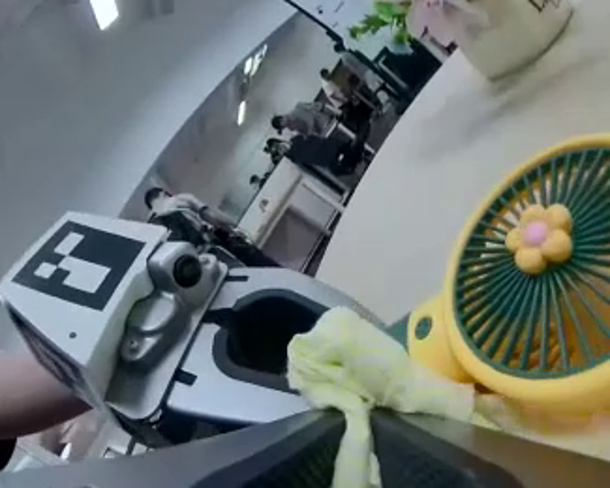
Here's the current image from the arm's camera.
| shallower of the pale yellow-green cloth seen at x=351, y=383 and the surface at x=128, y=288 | the pale yellow-green cloth seen at x=351, y=383 |
